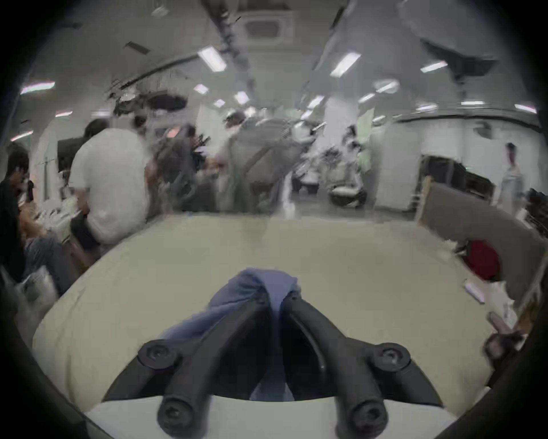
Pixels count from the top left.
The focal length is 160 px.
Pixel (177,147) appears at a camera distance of 107.9 cm.
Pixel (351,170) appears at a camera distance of 274.9 cm.
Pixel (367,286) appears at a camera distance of 46.8 cm.
